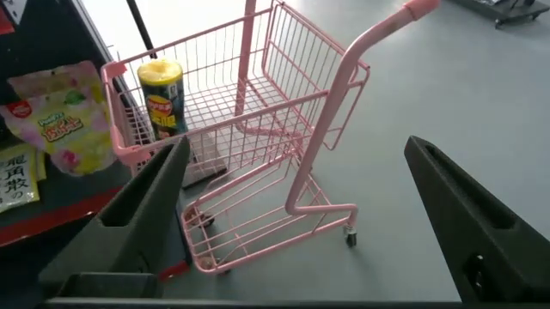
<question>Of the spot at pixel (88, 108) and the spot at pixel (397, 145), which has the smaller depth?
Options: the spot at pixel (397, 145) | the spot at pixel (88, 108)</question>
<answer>the spot at pixel (88, 108)</answer>
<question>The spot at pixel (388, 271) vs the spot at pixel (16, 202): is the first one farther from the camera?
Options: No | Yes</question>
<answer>Yes</answer>
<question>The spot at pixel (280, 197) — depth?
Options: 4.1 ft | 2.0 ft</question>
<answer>4.1 ft</answer>
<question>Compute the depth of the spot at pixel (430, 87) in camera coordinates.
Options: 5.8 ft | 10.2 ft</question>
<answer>5.8 ft</answer>
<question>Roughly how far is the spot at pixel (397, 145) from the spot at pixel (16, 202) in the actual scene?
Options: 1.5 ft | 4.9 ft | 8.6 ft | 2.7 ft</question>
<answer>4.9 ft</answer>
